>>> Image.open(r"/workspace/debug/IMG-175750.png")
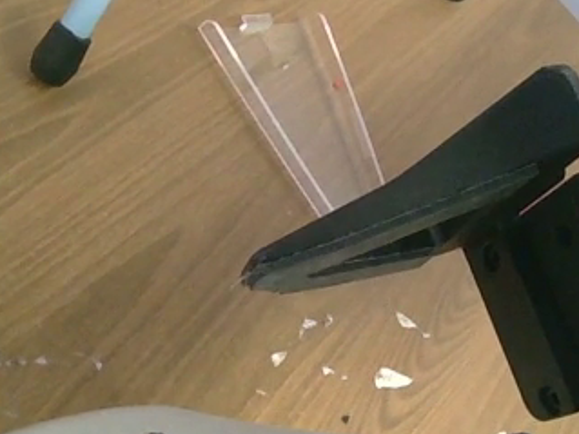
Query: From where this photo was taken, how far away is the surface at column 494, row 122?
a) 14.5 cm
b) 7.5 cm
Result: a)
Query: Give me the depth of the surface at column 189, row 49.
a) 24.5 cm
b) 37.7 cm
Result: b)
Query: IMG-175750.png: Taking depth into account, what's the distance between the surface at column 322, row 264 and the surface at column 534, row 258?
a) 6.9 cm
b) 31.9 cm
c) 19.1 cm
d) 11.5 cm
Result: a)
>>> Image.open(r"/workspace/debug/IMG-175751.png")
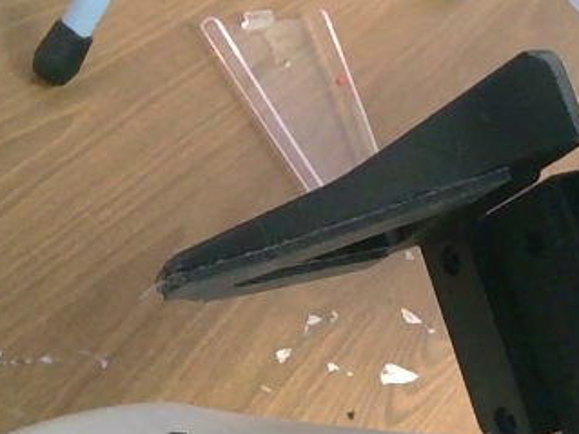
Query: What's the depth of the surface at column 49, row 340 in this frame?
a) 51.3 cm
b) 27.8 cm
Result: b)
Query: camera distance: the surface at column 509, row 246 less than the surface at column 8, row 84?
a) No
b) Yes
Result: b)
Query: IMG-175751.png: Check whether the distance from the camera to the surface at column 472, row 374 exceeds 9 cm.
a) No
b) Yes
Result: b)
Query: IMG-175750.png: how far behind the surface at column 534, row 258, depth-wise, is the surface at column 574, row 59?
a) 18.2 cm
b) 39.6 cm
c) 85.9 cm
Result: b)
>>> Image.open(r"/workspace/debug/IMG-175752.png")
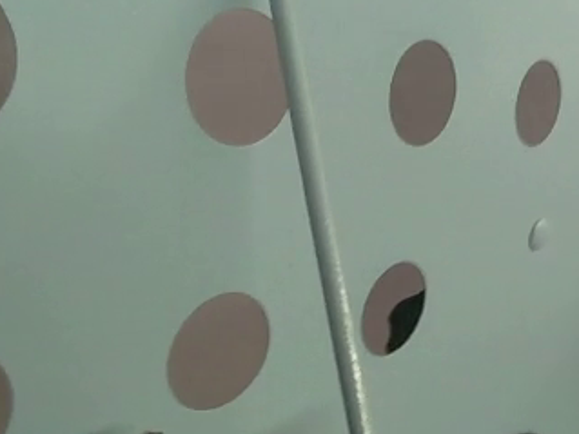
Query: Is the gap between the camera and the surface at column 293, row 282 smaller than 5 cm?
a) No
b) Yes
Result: a)
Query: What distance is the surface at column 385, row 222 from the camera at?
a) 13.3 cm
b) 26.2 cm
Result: a)
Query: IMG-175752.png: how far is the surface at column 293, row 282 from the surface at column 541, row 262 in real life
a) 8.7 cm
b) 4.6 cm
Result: a)
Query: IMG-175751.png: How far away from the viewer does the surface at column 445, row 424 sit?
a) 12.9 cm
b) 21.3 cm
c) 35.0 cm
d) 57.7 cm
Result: c)
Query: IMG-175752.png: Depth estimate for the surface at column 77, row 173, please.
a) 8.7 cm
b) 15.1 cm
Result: a)
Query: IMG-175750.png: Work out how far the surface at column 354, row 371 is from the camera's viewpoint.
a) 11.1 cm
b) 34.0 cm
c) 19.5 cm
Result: b)
